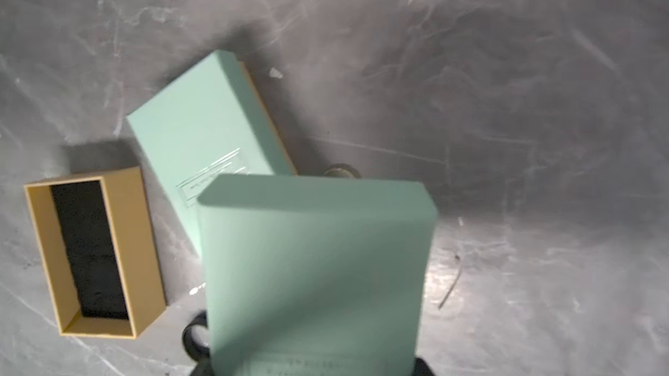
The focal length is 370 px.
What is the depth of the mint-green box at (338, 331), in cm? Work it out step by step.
True span ≈ 4.6 cm
Opposite edges: (207, 318), (416, 340)
Span in pixels = sqrt((416 - 207)^2 + (340 - 318)^2) = 210 px
Distance = focal length * true span / span in pixels = 370 * 4.6 / 210 = 8.1 cm
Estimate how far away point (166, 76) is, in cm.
17.9
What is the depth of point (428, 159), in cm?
15.5
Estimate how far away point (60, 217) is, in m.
0.20
